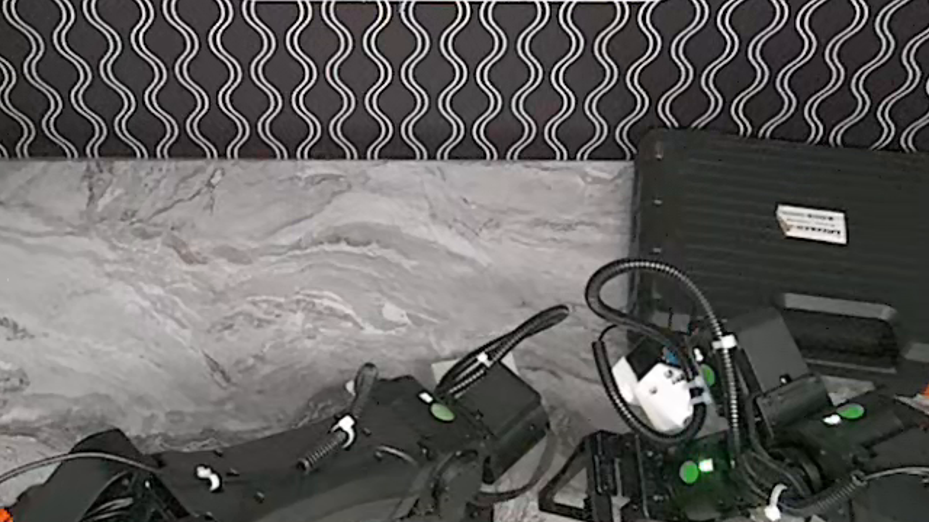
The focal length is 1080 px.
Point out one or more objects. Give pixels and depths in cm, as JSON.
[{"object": "black plastic tool case", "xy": [915, 267], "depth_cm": 105.1}]
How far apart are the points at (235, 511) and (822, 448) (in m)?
0.341
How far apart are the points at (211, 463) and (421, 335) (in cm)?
55.5
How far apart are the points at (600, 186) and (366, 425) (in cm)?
66.0
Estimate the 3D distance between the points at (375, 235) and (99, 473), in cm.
68.6
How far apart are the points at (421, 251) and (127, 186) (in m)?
0.342
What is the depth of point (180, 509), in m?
0.510
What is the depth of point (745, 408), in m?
0.694
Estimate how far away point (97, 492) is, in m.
0.502
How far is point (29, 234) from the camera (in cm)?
117.3
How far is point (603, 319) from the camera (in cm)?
76.6
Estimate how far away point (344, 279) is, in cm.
113.7
